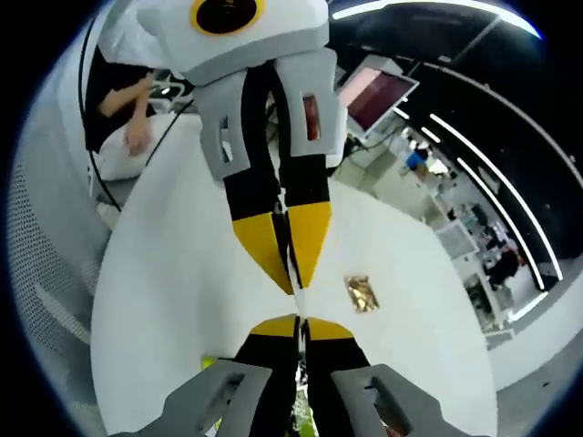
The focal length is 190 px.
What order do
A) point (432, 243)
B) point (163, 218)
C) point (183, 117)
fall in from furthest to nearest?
point (432, 243)
point (183, 117)
point (163, 218)

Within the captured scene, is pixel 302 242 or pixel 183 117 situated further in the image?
pixel 183 117

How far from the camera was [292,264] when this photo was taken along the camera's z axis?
0.327 feet

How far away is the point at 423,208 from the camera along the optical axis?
2.12 m

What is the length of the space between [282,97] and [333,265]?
26.2 centimetres

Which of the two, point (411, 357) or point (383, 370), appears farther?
point (411, 357)

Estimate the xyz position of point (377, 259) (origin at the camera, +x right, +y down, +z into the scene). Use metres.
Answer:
(0.158, 0.069, 0.386)

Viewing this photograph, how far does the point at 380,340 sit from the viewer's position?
24.6cm

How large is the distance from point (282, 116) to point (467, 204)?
16.170 feet

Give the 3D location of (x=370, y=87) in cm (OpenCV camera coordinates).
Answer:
(22.1, -46.1, 48.8)

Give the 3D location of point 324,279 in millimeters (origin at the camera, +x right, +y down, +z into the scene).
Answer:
(31, 78, 273)

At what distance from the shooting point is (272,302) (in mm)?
209

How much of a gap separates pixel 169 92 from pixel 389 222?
159.3 centimetres

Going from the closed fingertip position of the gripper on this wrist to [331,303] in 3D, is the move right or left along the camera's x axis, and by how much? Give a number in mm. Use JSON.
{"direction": "right", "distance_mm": 27}

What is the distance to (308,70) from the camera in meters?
0.07

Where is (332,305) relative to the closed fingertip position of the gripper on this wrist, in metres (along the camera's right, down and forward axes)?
(0.029, 0.054, 0.122)

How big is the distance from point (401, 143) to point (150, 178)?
3.34m

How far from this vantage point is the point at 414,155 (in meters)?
2.39

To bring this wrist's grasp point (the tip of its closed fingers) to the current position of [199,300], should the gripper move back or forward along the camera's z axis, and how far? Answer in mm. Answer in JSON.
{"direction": "forward", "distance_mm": 36}

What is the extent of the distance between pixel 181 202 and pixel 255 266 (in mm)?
134

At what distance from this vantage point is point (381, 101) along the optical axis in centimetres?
43.7

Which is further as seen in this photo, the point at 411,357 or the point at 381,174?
the point at 381,174

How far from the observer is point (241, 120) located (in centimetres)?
8.4

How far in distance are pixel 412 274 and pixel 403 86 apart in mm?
518

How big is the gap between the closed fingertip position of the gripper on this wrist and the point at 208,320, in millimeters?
115

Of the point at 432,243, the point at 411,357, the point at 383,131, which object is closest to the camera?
the point at 411,357

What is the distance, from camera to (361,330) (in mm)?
243
